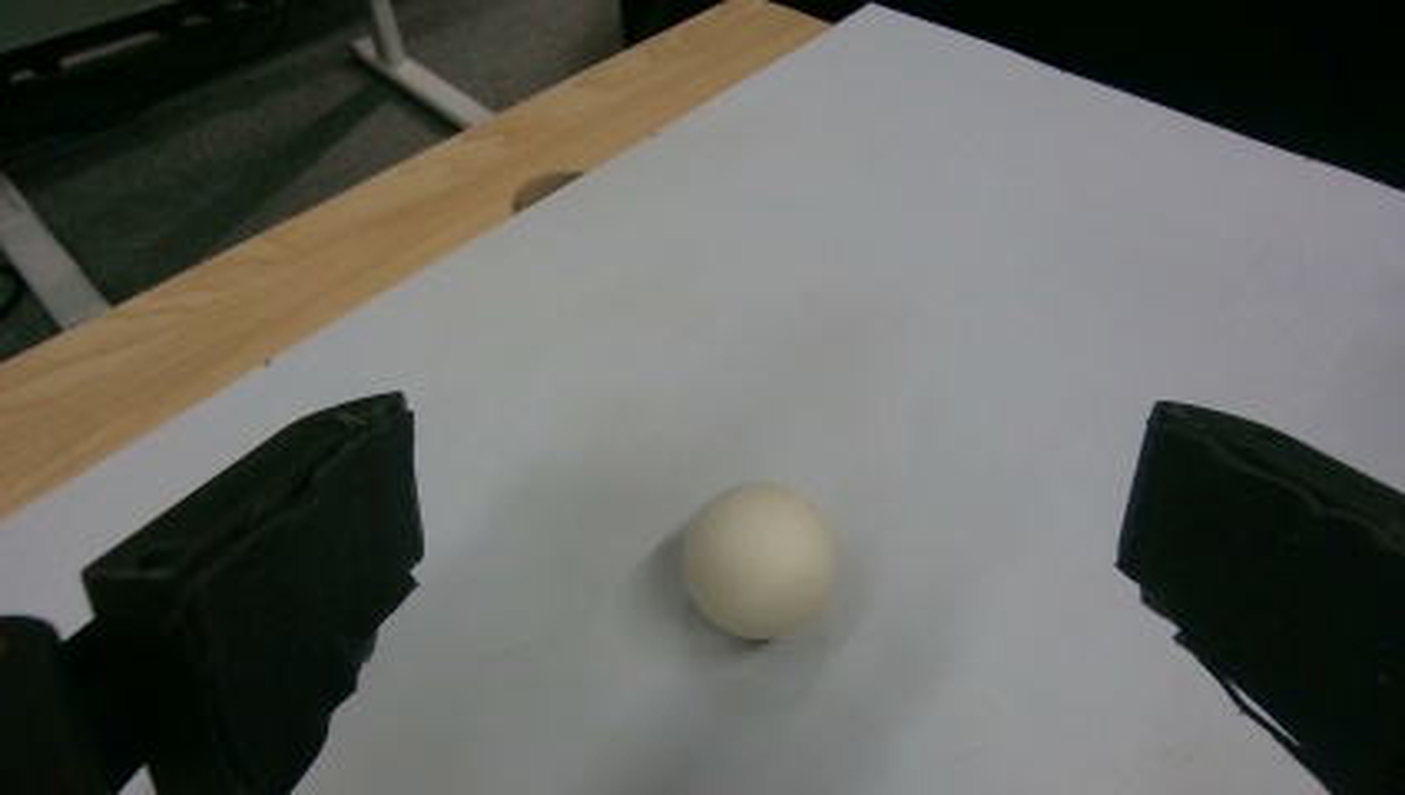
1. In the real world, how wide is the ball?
approx. 3.8 cm
